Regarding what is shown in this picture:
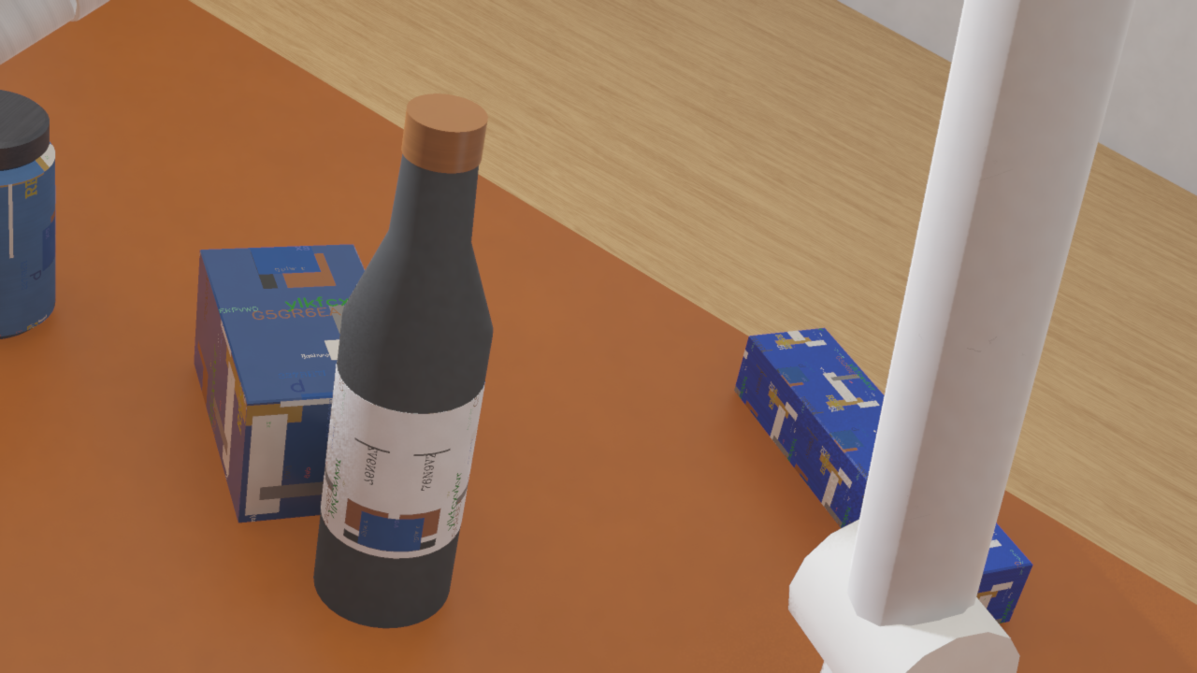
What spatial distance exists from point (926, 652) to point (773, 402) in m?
0.321

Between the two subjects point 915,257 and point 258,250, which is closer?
point 915,257

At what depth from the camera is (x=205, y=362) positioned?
2.699 feet

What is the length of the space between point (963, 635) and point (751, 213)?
220.3cm

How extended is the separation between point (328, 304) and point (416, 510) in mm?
147

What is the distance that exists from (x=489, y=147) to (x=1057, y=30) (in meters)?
2.367

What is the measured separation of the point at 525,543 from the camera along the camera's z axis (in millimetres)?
787

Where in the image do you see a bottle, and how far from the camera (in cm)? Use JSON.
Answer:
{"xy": [409, 385], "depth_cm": 65.5}

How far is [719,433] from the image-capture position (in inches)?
34.86

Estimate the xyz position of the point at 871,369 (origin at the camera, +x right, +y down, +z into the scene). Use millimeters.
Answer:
(389, 47, 2426)

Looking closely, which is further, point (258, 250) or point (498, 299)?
point (498, 299)

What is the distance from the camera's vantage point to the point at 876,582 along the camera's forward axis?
57.8 centimetres

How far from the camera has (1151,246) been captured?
2.905 m

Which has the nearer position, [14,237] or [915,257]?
[915,257]

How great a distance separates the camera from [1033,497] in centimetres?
223.7

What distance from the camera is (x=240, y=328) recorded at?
770mm

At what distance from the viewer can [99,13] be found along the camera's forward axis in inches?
45.90

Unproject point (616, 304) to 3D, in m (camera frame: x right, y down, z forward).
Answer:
(0.010, -0.018, 0.972)
